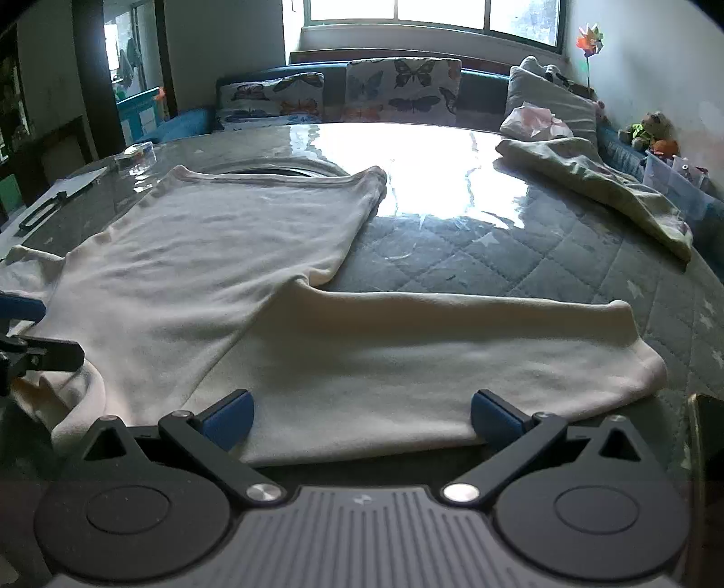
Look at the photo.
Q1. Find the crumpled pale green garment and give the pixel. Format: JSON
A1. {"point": [597, 181]}

